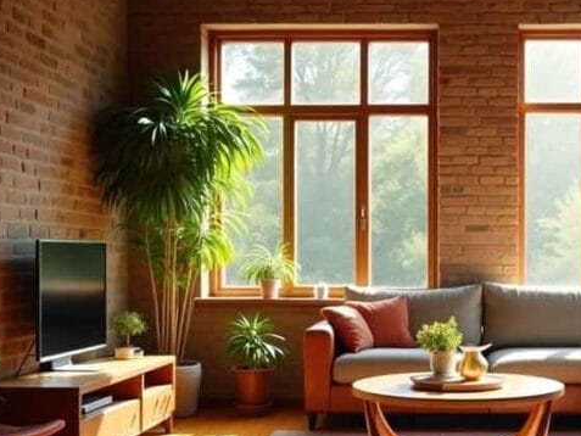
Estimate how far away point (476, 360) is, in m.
4.629
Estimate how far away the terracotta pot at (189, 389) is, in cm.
648.4
